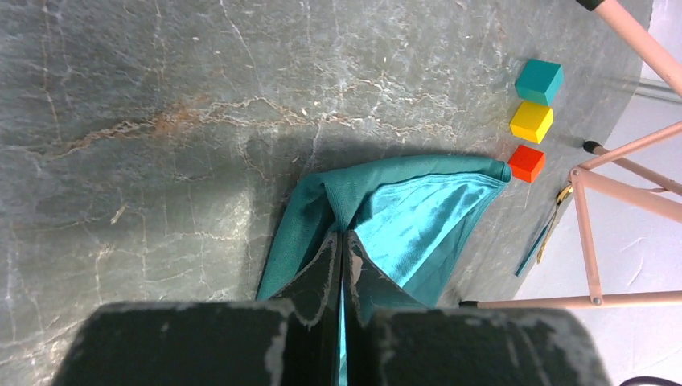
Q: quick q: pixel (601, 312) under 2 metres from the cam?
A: yes
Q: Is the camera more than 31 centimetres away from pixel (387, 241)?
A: no
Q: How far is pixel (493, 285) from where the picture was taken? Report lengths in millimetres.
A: ~569 millimetres
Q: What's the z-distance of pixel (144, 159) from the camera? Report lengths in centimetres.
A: ~11 centimetres
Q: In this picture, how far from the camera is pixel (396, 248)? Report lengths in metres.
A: ~0.26 metres
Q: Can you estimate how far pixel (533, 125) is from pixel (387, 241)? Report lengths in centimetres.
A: ~17 centimetres
